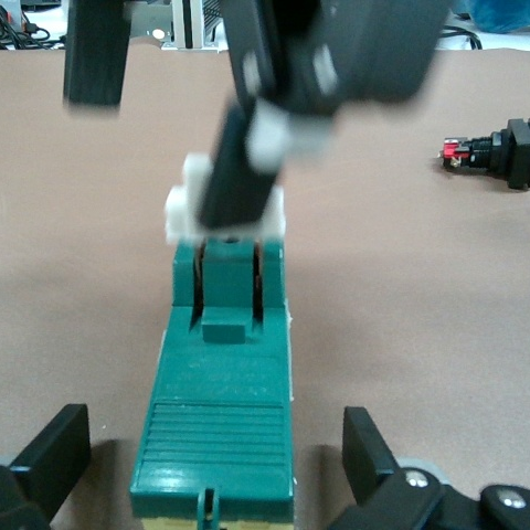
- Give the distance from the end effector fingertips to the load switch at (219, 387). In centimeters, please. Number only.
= 4.4
